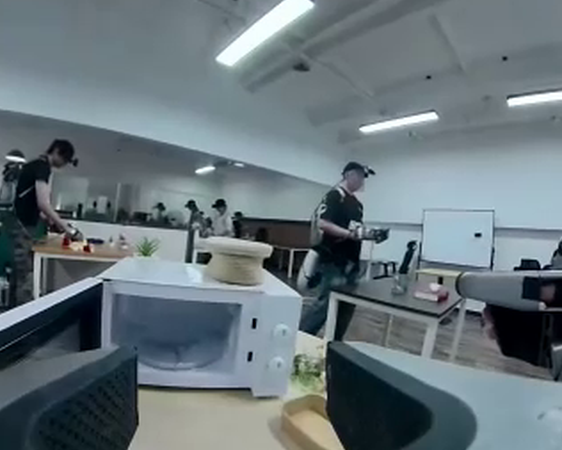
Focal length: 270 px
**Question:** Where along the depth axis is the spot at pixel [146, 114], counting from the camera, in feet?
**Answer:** 10.0 feet

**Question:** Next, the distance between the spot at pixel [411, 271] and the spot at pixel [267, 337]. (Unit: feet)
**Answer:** 16.3 feet

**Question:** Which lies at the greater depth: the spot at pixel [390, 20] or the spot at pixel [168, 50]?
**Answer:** the spot at pixel [168, 50]

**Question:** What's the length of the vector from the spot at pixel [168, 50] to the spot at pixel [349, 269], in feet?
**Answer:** 12.0 feet

